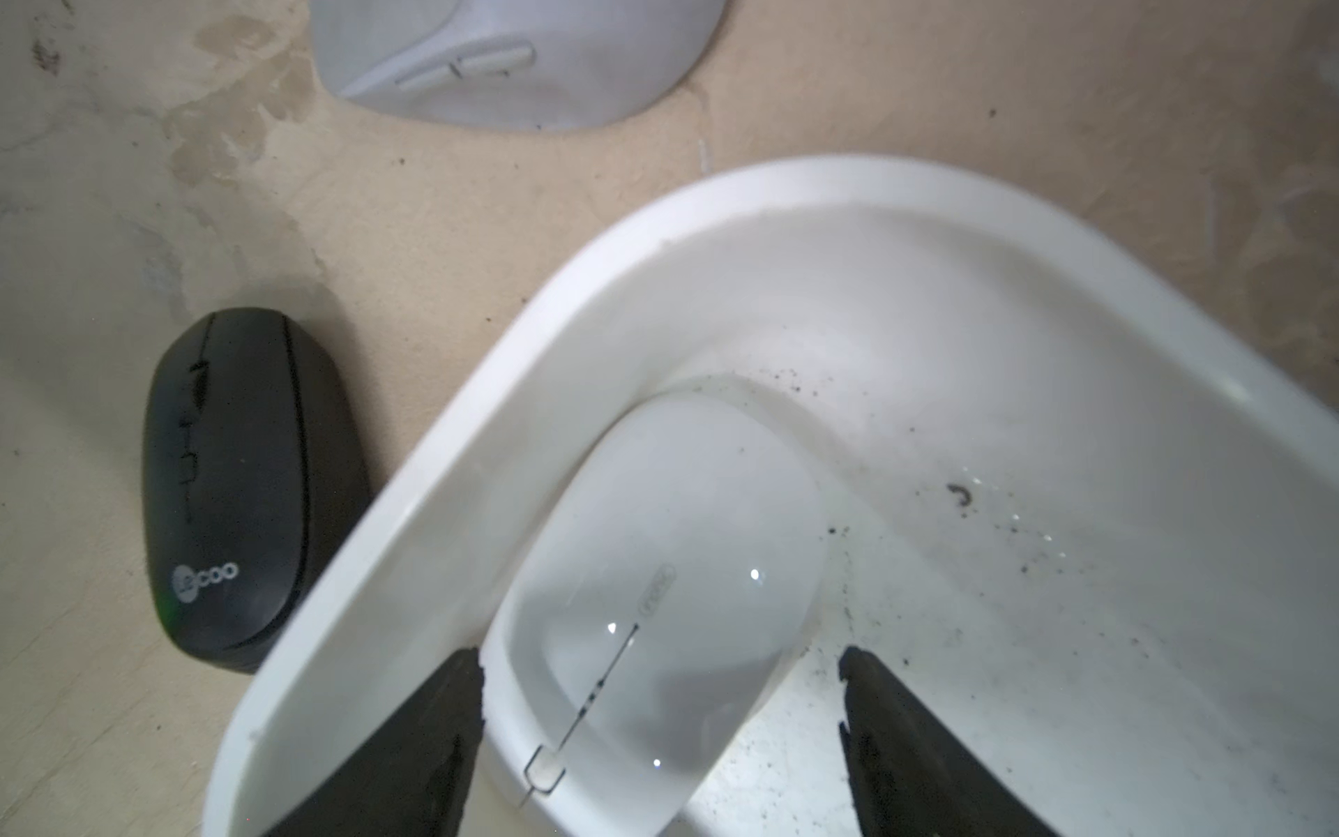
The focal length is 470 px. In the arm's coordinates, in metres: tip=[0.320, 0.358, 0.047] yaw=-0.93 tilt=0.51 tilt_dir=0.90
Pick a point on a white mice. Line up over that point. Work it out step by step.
White mice: pixel (653, 612)
Spot straight below the gripper: (665, 679)
Error right in the picture ≈ -0.002 m
Error up in the picture ≈ 0.013 m
Picture right, in the arm's axes = (cos(yaw), sin(yaw)) = (cos(-0.93), sin(-0.93)) = (0.598, -0.802)
Picture up, in the arm's axes = (-sin(yaw), cos(yaw)) = (0.802, 0.598)
Move = error right × picture right + error up × picture up = -0.002 × (0.598, -0.802) + 0.013 × (0.802, 0.598) = (0.009, 0.009) m
Target = tip + move = (0.320, 0.358) + (0.009, 0.009) = (0.329, 0.367) m
Distance to move = √(0.009² + 0.009²) = 0.013 m
Lined up before moving (within 0.02 m)? 0.013 < 0.02, so yes
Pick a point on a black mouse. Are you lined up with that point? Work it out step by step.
Black mouse: pixel (258, 495)
Spot straight below the gripper: (665, 679)
Error right in the picture ≈ -0.105 m
Error up in the picture ≈ 0.031 m
Picture right, in the arm's axes = (cos(yaw), sin(yaw)) = (cos(-0.93), sin(-0.93)) = (0.598, -0.802)
Picture up, in the arm's axes = (-sin(yaw), cos(yaw)) = (0.802, 0.598)
Move = error right × picture right + error up × picture up = -0.105 × (0.598, -0.802) + 0.031 × (0.802, 0.598) = (-0.038, 0.103) m
Target = tip + move = (0.320, 0.358) + (-0.038, 0.103) = (0.282, 0.461) m
Distance to move = √((-0.038)² + 0.103²) = 0.110 m
Lined up (within 0.02 m)? 0.110 ≥ 0.02, so no
